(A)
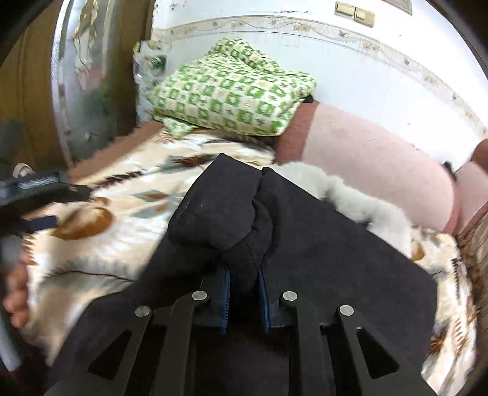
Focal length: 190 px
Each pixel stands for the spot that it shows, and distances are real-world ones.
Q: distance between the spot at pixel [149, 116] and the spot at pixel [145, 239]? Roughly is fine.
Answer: 80 centimetres.
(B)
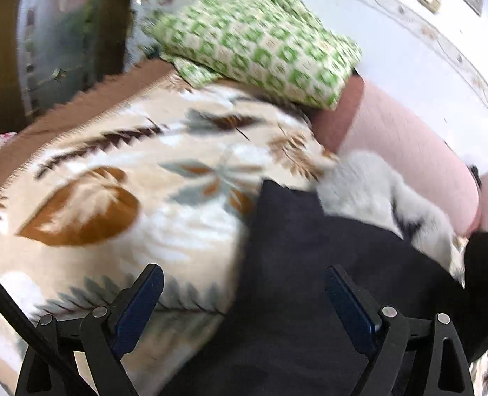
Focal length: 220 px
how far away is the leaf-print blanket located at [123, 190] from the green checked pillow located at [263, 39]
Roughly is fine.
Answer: 41 centimetres.
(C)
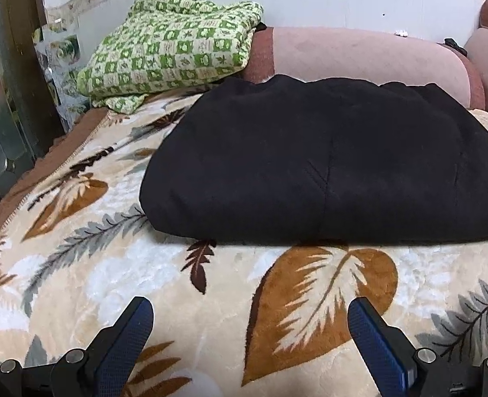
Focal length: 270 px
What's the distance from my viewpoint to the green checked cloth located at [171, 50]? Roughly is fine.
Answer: 57 centimetres.
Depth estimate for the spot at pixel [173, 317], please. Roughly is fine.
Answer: 19 centimetres.
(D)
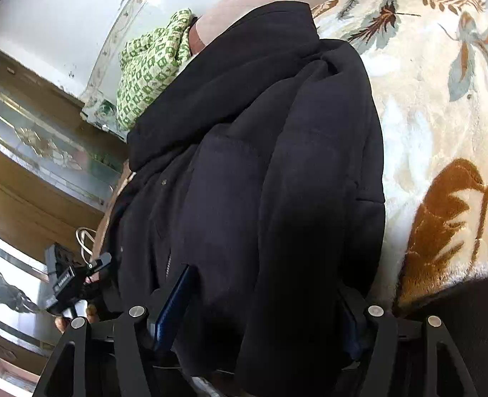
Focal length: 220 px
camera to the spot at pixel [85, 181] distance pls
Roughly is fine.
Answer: 104 centimetres.
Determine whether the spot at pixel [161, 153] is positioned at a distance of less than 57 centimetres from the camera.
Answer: Yes.
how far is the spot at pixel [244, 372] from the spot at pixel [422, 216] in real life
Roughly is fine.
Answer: 12 centimetres.
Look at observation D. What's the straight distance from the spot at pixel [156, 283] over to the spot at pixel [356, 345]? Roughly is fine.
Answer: 21 centimetres.
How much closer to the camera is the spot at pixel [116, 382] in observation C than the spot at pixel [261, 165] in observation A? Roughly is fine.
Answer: 43 centimetres.
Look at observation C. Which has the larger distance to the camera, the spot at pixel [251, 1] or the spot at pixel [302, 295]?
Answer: The spot at pixel [251, 1].
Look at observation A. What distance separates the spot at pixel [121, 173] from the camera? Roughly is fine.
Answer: 40 centimetres.
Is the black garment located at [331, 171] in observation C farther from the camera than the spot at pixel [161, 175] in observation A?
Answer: No.
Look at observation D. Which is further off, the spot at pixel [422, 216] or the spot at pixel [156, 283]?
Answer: The spot at pixel [156, 283].
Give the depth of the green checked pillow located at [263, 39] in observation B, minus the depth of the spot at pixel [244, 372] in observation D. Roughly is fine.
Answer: 30 centimetres.
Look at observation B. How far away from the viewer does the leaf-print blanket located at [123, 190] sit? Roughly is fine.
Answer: 22 centimetres.
